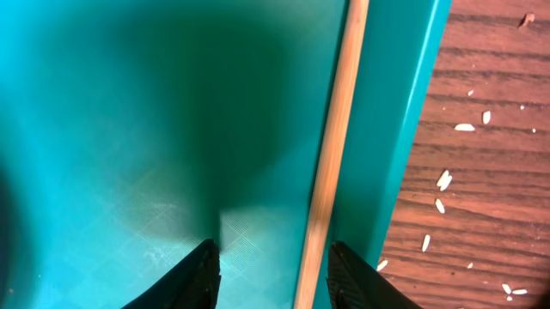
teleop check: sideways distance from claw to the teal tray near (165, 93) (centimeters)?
Around 3.2 cm left.
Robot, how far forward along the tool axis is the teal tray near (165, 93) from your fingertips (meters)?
Still 0.011 m.
